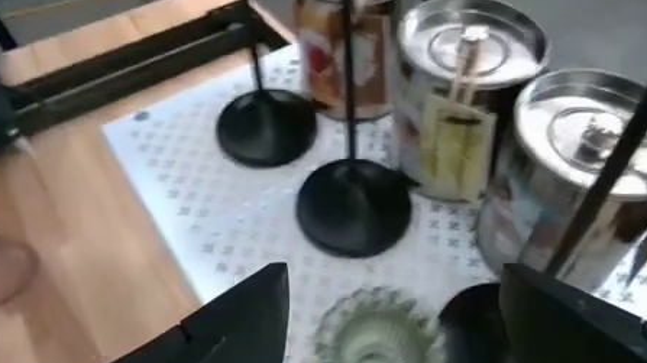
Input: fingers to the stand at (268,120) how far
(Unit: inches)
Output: 8
